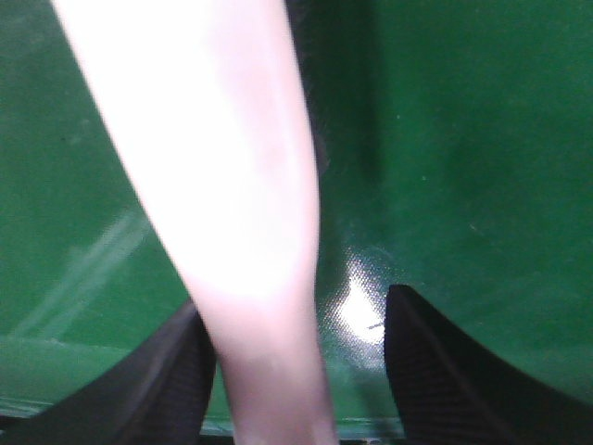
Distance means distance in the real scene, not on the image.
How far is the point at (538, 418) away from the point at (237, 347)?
From the point at (538, 418) to the point at (237, 347) it is 5.9 centimeters.
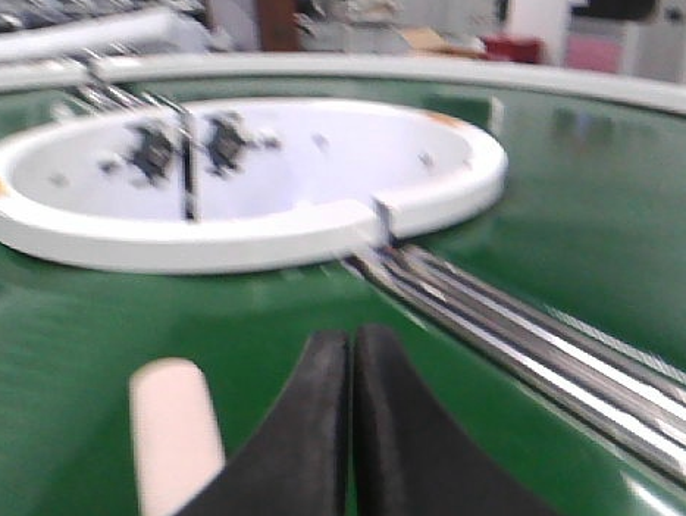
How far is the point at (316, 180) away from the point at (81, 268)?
From the point at (316, 180) to the point at (81, 268) it is 58.0 centimeters.
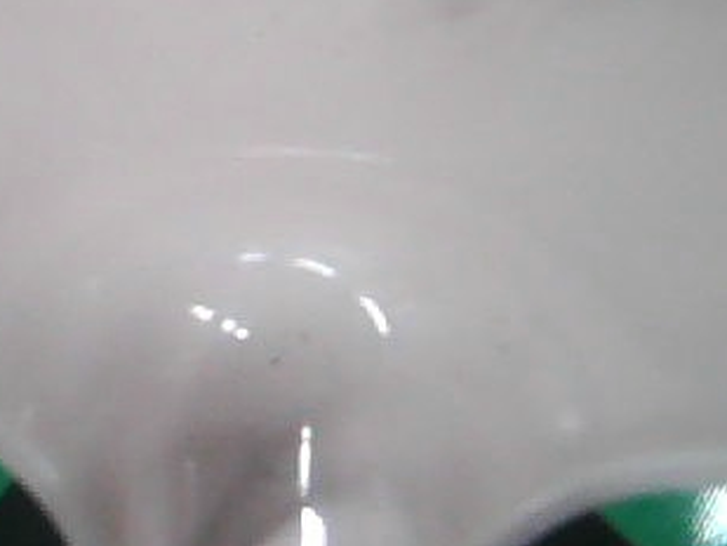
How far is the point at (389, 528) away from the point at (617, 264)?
From the point at (389, 528) to the point at (617, 264) it is 3.5 centimeters.
